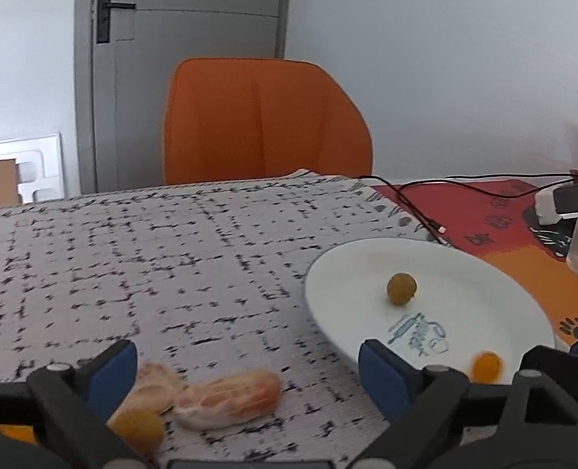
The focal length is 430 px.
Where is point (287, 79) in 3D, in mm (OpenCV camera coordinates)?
(1, -339, 889)

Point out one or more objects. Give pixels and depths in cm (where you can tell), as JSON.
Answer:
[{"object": "small orange fruit", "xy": [487, 367]}, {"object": "orange chair", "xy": [266, 121], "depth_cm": 87.6}, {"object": "white plate", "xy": [454, 258], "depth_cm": 38.4}, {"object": "yellow round fruit", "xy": [139, 427], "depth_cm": 20.2}, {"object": "brownish round fruit", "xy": [401, 288], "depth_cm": 34.6}]

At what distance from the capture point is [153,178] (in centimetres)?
175.7

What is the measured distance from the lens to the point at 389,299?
358 mm

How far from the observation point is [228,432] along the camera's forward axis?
23.0 cm

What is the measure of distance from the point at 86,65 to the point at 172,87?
3.158 ft

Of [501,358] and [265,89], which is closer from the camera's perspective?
[501,358]

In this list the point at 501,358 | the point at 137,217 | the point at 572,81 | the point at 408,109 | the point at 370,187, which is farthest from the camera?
the point at 408,109

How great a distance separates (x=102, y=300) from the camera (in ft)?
1.03

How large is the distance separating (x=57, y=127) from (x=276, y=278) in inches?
58.49

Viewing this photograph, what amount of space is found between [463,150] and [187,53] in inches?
45.27

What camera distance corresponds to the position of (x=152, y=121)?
5.399ft

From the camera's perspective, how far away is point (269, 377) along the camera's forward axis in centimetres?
25.5

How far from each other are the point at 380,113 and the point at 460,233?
2.805ft

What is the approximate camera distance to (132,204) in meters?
0.49

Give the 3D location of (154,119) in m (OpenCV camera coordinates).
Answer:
(-0.547, -0.479, 1.646)

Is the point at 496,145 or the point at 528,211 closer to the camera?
the point at 528,211

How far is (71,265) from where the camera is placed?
0.35 m
